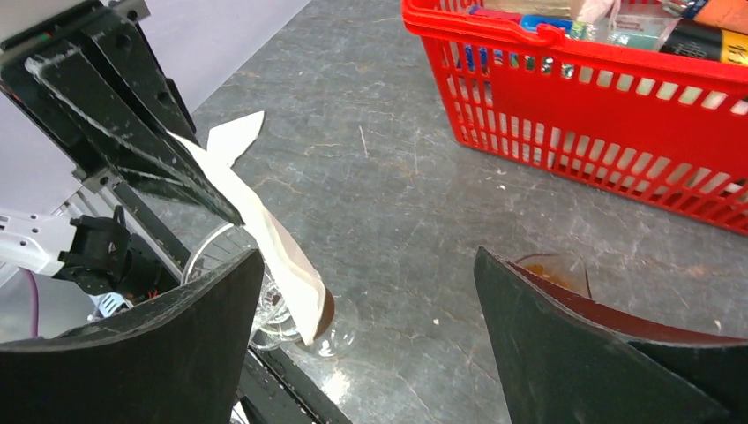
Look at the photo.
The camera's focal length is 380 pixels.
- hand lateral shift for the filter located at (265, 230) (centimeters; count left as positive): 5.7
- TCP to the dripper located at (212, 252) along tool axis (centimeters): 10.8
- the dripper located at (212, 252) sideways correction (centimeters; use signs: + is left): 14.1
